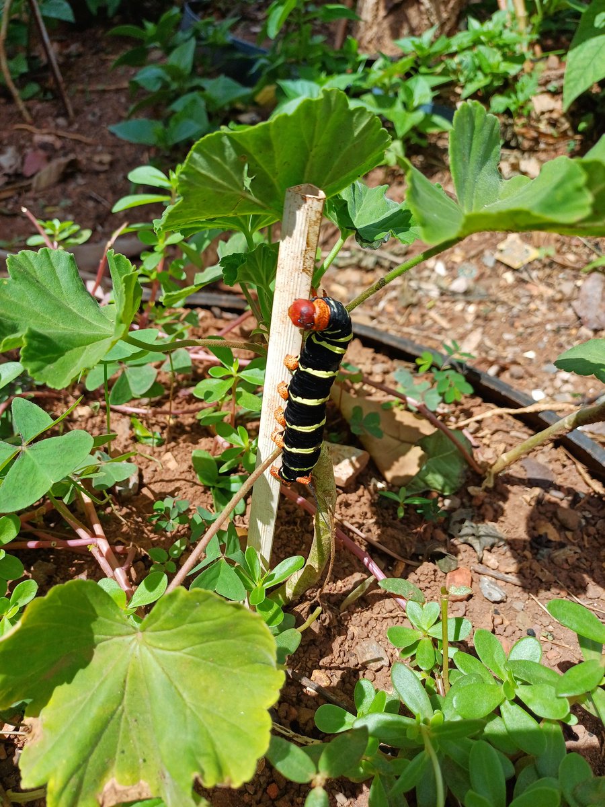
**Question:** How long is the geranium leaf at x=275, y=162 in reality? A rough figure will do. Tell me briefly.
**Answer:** Probably 11 centimetres.

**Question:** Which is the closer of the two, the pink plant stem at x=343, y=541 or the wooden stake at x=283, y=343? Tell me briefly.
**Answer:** The wooden stake is closer.

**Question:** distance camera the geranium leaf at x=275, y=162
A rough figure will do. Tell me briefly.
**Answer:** 39 centimetres from the camera.

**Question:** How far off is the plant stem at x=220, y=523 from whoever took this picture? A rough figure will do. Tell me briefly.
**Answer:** About 41 centimetres from the camera.

